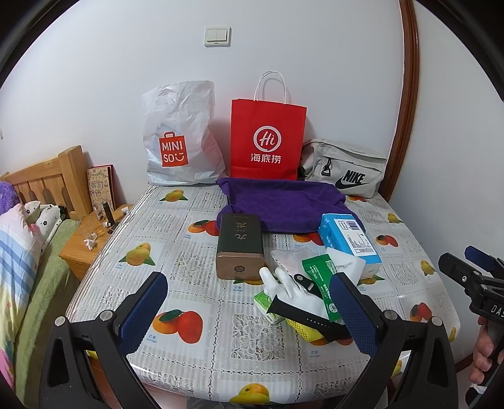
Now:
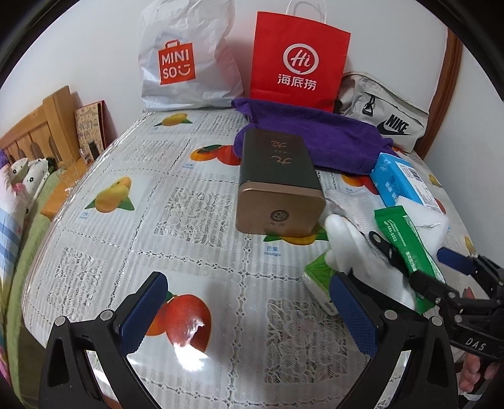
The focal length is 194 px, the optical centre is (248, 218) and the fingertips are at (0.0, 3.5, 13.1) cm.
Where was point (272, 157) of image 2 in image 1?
[235, 235]
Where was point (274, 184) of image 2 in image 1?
[235, 252]
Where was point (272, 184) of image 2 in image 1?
[234, 252]
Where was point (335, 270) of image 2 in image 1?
[269, 297]
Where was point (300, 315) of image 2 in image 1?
[253, 322]
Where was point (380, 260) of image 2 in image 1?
[301, 290]
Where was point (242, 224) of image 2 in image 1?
[220, 274]
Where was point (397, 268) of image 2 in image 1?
[315, 294]
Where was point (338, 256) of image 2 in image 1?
[268, 290]
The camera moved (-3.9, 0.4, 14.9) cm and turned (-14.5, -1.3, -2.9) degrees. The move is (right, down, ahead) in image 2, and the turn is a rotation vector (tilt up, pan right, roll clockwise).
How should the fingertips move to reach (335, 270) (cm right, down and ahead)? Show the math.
Match in image 1: (269, 297)
Lens distortion: too large to triangulate
Depth ≈ 14.9 cm
Right of the camera ≈ 7.4 cm
Down from the camera ≈ 4.4 cm
Offset = (right, down, depth) - fingertips = (7.4, 4.4, 14.9) - (0.0, 3.5, 13.1) = (7.4, 0.9, 1.8) cm
Between the fingers? no
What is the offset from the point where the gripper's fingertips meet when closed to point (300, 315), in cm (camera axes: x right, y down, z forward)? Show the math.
Match in image 1: (253, 322)
Lens distortion: too large to triangulate
Depth ≈ 15.2 cm
Right of the camera ≈ 4.6 cm
Down from the camera ≈ 8.5 cm
Offset = (right, down, depth) - fingertips = (4.6, 8.5, 15.2) - (0.0, 3.5, 13.1) = (4.6, 5.0, 2.1) cm
Between the fingers? no
